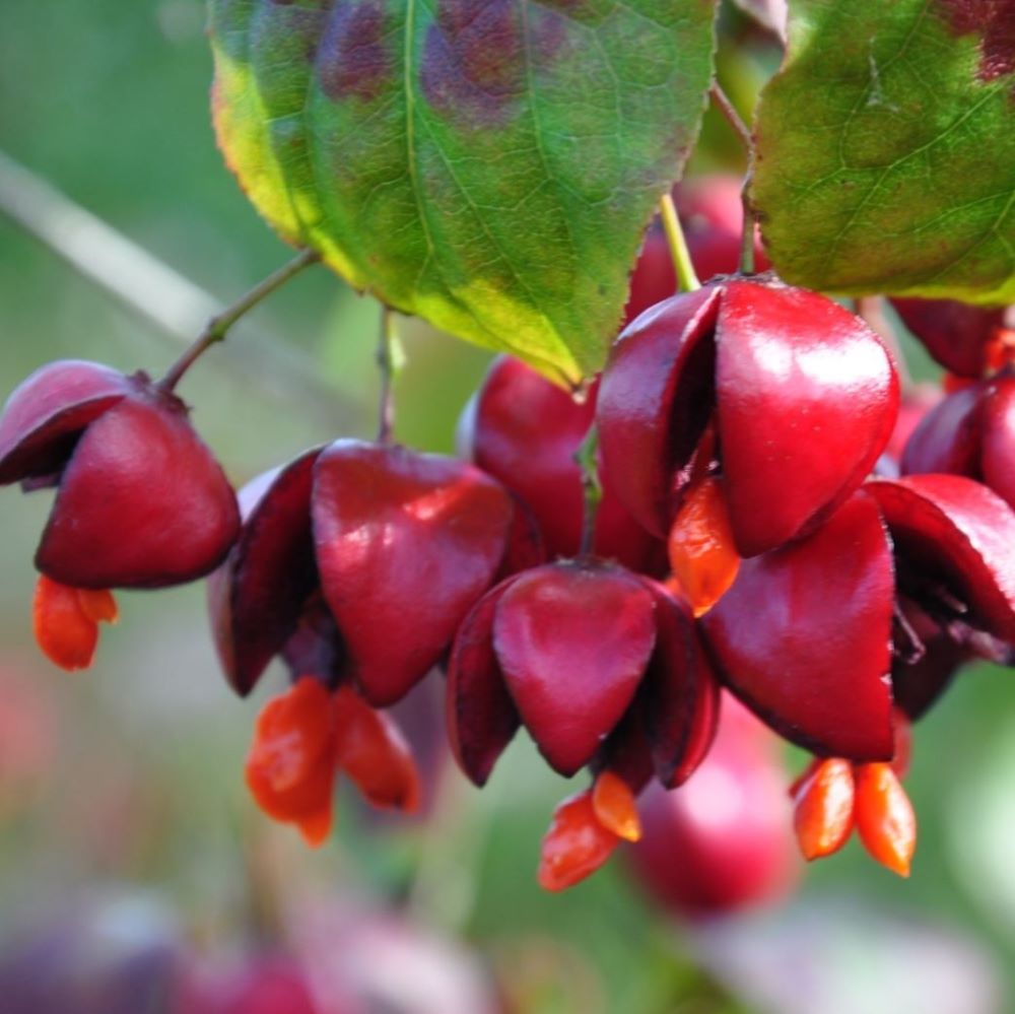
width of the maroon fruit capsule seen at (359, 564) (inches)	0.6
estimated depth of the fruit stalk seen at (386, 377) (inches)	5.9
